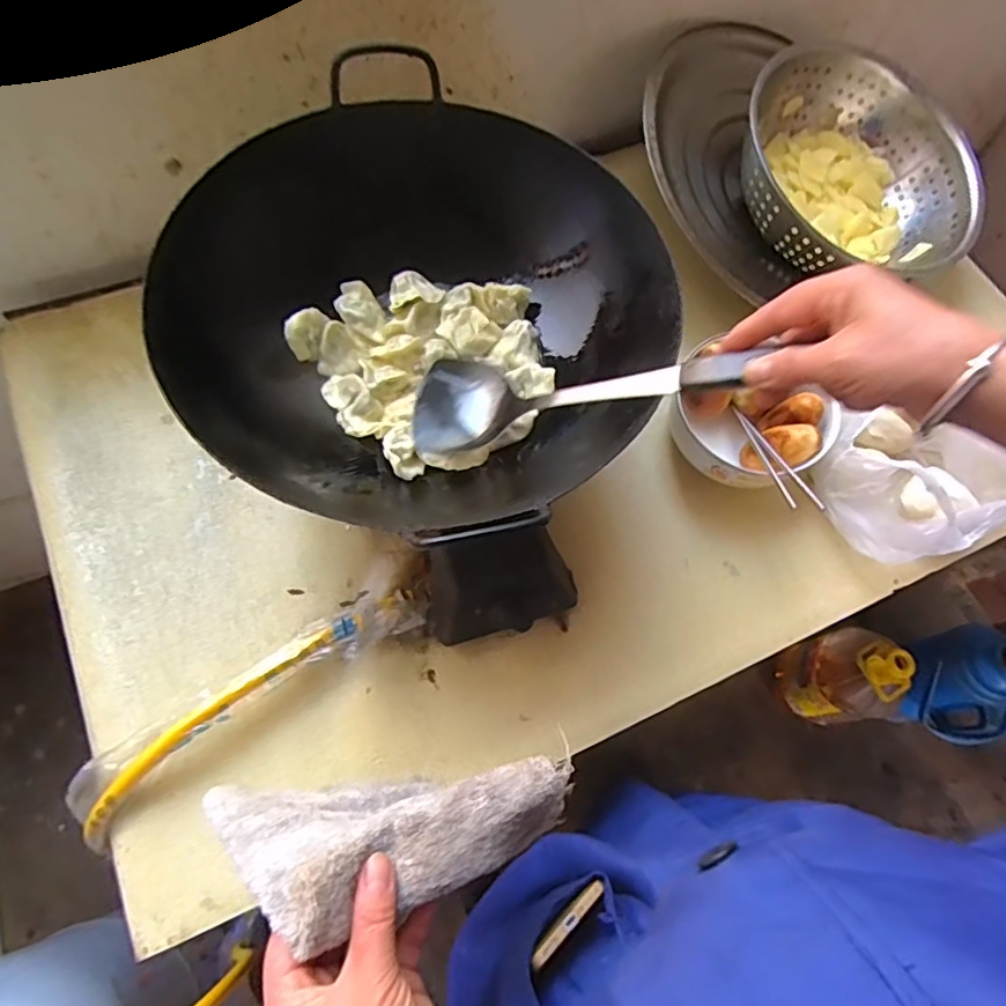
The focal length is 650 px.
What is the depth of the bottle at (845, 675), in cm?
121.9
